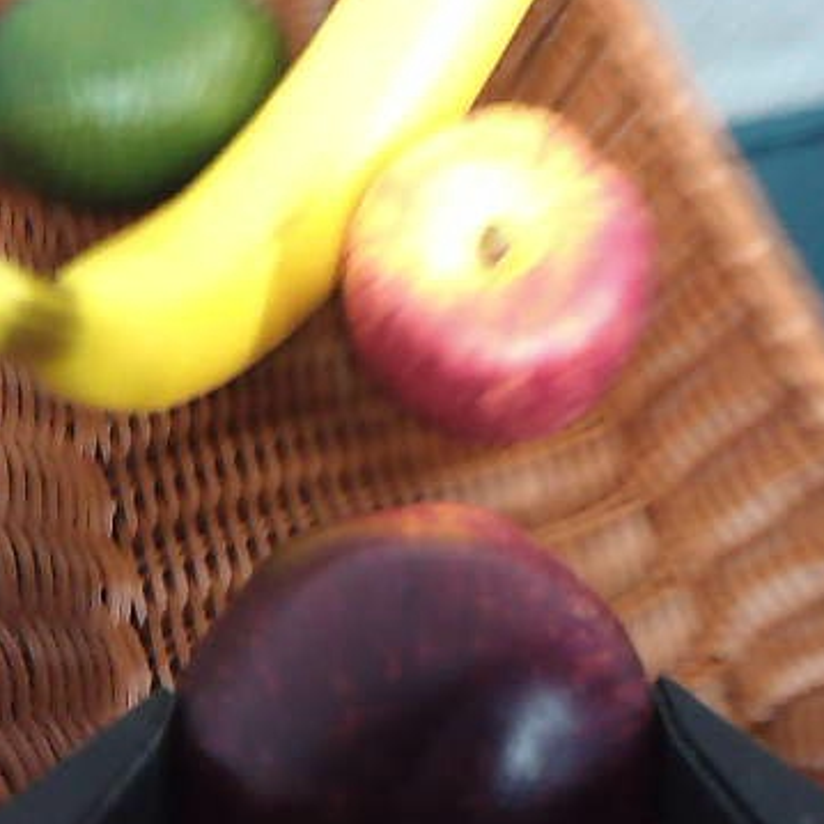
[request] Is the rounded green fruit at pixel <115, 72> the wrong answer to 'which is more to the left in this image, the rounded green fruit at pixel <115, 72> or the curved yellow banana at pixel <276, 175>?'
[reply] No.
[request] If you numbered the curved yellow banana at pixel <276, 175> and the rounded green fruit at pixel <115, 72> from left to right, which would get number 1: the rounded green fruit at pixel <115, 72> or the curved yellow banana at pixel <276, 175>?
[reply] The rounded green fruit.
